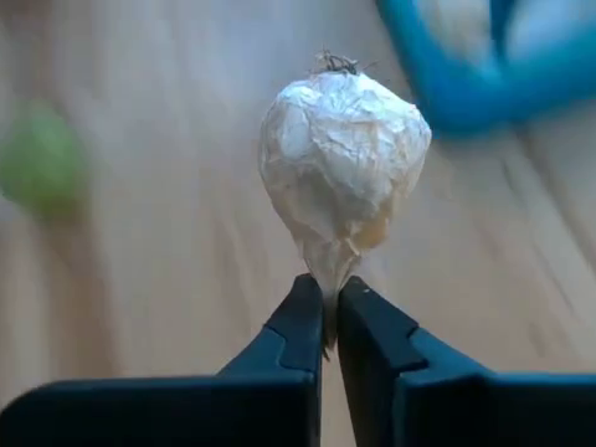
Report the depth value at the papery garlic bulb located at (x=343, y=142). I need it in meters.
0.085 m
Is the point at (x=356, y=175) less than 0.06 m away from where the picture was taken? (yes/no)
no
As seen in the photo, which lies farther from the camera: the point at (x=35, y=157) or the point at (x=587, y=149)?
the point at (x=35, y=157)
